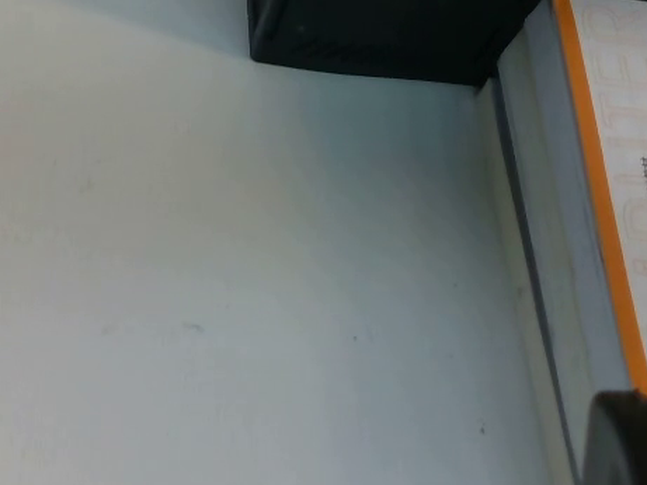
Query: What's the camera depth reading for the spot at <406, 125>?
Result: I'd say 374 millimetres.
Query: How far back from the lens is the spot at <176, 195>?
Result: It's about 324 millimetres away.
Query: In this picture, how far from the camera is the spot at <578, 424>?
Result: I'd estimate 297 millimetres.
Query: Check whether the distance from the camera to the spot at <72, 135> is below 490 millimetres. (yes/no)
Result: yes
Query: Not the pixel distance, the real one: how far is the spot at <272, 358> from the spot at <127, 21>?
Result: About 156 millimetres.
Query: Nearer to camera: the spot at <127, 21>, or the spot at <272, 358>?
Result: The closer one is the spot at <272, 358>.
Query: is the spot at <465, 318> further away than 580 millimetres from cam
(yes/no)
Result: no
